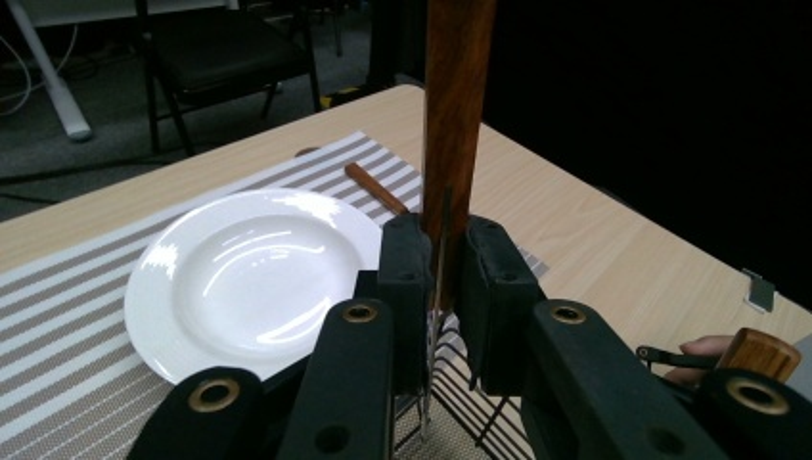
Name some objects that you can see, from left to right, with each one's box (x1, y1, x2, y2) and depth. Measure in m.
- striped placemat: [0, 132, 421, 458]; 0.291 m
- white plate: [124, 188, 381, 383]; 0.359 m

